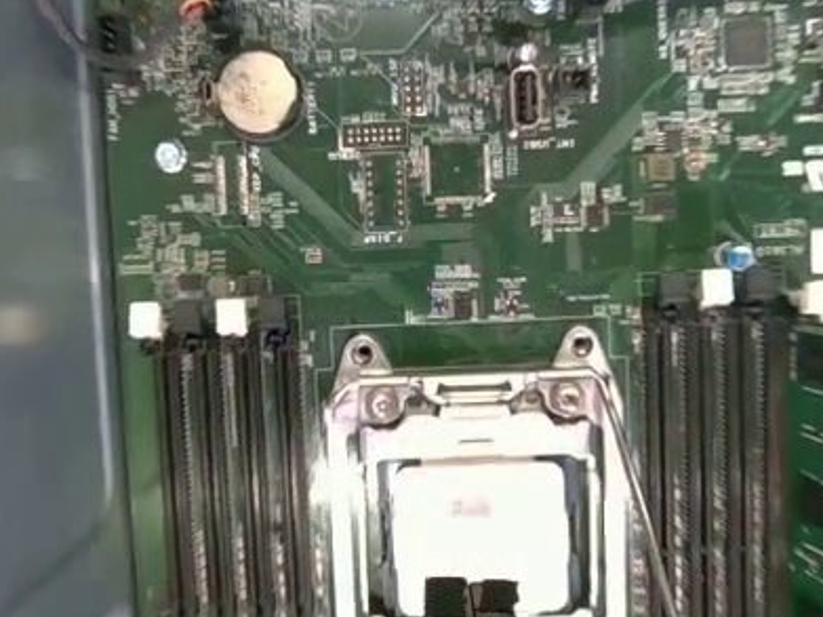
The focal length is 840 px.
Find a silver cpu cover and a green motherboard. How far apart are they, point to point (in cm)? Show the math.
Silver cpu cover: pixel (472, 472), depth ≈ 20.8 cm
Green motherboard: pixel (710, 239), depth ≈ 21.2 cm
Gap across the image ≈ 8.4 cm
Depth gap = 21.2 − 20.8 = 0.4 cm
Straight-line distance = √(gap across the image² + depth gap²) = √(8.4² + 0.4²) = 8.4 cm
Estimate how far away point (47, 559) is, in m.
0.18
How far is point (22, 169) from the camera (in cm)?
17.3
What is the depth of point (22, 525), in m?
0.17
